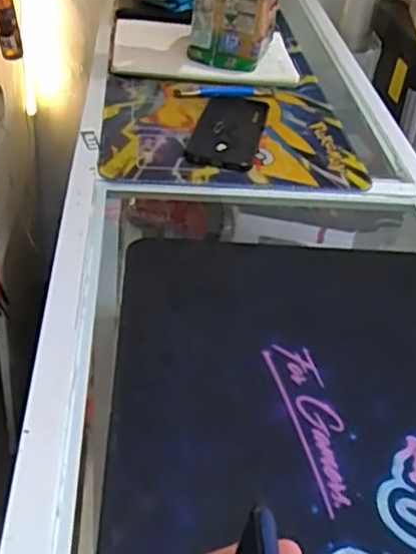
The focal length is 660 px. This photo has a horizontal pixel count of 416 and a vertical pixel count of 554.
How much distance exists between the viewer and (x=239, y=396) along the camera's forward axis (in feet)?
1.572

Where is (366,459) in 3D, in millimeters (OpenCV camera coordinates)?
(105, 121, 448)

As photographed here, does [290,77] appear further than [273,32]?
No

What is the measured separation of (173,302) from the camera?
0.542m

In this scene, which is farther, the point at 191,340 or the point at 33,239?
the point at 33,239

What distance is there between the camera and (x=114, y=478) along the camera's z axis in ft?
1.347

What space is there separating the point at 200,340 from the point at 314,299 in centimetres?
10.8

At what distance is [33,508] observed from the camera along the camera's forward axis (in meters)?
0.399

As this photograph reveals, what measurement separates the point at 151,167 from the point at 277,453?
1.173 ft

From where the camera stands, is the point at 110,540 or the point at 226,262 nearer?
the point at 110,540

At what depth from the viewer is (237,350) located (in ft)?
1.672

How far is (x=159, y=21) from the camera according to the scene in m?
0.961

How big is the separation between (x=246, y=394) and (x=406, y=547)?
0.141m

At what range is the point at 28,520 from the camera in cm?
39.3

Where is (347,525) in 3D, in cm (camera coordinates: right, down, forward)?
(8.4, 15.0, 41.1)

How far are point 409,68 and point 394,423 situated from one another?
0.927 metres

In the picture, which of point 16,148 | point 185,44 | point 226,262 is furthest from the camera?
point 16,148

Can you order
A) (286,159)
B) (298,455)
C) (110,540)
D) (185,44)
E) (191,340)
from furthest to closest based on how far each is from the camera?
(185,44) > (286,159) > (191,340) > (298,455) > (110,540)

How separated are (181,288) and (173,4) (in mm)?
599

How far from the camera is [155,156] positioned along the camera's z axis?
0.714 metres

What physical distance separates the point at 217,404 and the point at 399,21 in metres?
1.094

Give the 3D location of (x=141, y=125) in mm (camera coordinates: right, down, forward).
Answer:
(-77, -175, 757)

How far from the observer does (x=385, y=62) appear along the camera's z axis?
4.272 feet
